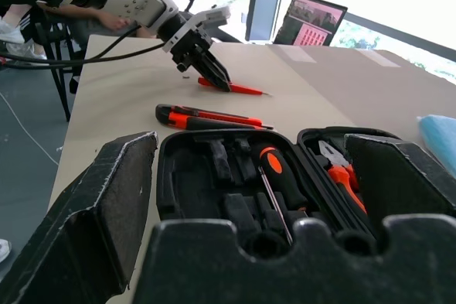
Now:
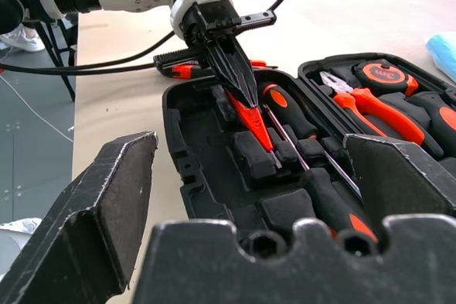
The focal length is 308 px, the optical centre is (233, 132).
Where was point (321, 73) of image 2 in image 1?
[320, 142]
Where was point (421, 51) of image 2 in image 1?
[414, 132]
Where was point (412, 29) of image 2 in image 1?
[406, 106]
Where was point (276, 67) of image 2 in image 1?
[271, 128]
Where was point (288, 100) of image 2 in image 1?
[283, 167]
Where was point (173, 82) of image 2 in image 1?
[171, 131]
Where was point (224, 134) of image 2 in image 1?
[215, 191]
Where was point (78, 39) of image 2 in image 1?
[85, 71]
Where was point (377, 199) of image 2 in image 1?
on the gripper
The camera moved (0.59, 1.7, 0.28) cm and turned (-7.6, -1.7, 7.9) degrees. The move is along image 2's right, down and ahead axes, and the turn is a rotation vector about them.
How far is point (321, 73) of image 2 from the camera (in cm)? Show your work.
Same point in image 1: (320, 142)
Lens distortion: small
With the camera's turn undone = (320, 142) rotated by (7.6, 1.7, -7.9) degrees = (328, 88)
Parallax in y = 88 − 73 = 15 px
Pixels from centre = 88 − 132 = -44 px
Depth = (focal length × move down − pixels from centre × move ahead) / parallax = (308 × 1.7 − (-44) × 0.28) / 15 = (523.6 − (-12.32)) / 15 = 535.92 / 15 = 35.7 cm
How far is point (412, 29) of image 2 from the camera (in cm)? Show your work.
Same point in image 1: (406, 106)
Lens distortion: small
With the camera's turn undone = (406, 106) rotated by (7.6, 1.7, -7.9) degrees = (415, 38)
Parallax in y = 38 − 29 = 9 px, too small to triangulate
Estimated depth ≈ 53.1 cm
